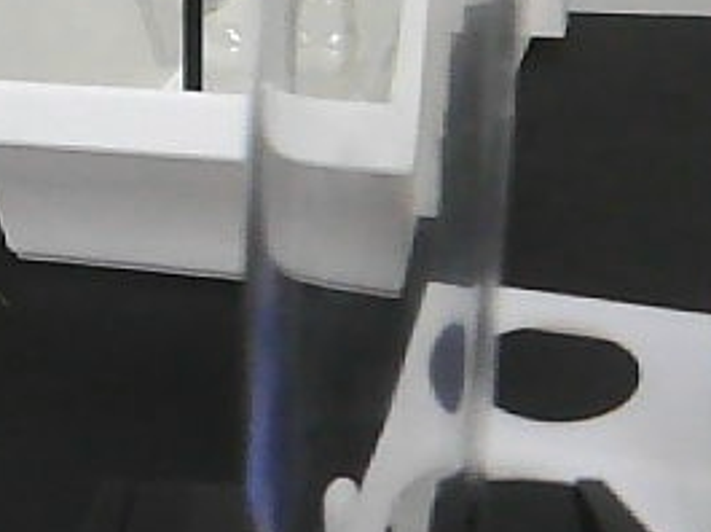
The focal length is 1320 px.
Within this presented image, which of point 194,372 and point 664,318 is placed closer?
point 664,318

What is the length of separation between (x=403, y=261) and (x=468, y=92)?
0.052 ft

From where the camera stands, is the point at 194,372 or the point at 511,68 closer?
the point at 511,68

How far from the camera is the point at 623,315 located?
0.23 meters

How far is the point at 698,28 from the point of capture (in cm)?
52.2

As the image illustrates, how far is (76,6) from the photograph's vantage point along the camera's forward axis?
0.43 meters

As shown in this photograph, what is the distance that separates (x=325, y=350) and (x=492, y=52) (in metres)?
0.03

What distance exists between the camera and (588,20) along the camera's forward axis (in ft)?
1.75

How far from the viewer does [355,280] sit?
0.10 metres

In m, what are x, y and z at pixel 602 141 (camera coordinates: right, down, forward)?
(0.084, -0.042, 0.448)

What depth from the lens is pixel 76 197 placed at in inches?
15.09

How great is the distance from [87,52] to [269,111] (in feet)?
1.16

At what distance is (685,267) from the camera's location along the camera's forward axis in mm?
377

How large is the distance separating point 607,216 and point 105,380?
0.523 ft

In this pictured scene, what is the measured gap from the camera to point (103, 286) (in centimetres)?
39.3

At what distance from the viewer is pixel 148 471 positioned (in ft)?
1.04

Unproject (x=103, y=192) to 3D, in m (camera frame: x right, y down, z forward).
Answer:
(-0.072, -0.021, 0.378)

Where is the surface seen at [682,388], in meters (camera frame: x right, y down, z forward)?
(0.055, 0.021, 0.225)

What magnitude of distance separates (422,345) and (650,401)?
0.13m

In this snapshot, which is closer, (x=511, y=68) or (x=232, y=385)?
(x=511, y=68)

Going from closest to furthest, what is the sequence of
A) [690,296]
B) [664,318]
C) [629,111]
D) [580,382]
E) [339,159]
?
[339,159], [664,318], [580,382], [690,296], [629,111]

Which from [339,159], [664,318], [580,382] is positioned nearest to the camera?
[339,159]

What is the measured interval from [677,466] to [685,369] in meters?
0.02
